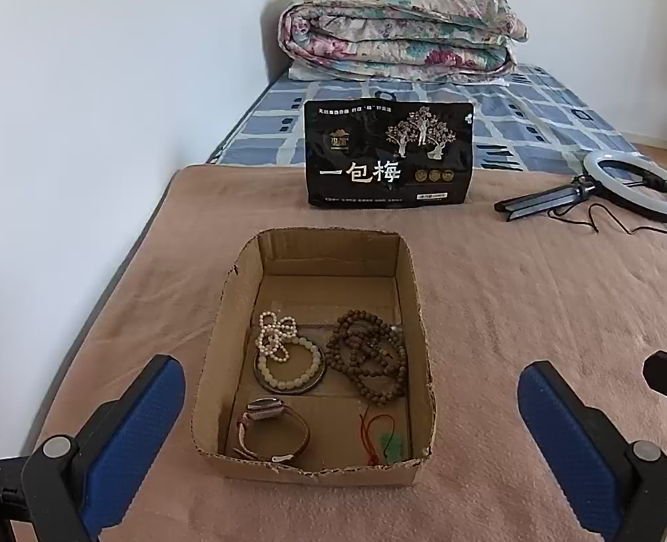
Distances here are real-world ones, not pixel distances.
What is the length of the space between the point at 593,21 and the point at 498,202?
1405mm

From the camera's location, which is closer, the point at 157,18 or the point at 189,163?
the point at 157,18

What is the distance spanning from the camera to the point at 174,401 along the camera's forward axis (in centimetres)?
10.8

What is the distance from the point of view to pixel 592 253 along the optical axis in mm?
481

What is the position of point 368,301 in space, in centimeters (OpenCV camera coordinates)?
(3.6, 3.2, 43.2)

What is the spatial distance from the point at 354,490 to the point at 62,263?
0.372 meters

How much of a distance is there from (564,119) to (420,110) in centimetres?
68.1

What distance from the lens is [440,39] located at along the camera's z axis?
3.330 ft

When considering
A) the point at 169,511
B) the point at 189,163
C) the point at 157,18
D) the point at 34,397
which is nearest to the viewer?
the point at 169,511

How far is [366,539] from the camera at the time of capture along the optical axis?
25.7cm

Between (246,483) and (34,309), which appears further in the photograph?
(34,309)

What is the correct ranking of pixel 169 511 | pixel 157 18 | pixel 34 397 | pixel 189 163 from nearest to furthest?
pixel 169 511
pixel 34 397
pixel 157 18
pixel 189 163

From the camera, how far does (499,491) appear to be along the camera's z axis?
0.274 m

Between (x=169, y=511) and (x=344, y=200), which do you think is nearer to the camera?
(x=169, y=511)

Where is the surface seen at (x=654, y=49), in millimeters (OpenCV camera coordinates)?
(1447, -976, 1225)

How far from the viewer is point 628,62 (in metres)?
1.303

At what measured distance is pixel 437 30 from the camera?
99.4 cm

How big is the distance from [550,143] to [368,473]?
81.2cm

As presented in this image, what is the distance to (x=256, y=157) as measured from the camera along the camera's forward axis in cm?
74.6

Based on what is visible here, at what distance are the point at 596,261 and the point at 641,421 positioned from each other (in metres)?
0.244

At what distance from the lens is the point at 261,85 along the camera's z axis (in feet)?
3.539

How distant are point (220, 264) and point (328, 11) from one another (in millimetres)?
858

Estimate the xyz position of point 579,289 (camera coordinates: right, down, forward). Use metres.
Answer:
(0.295, 0.026, 0.433)
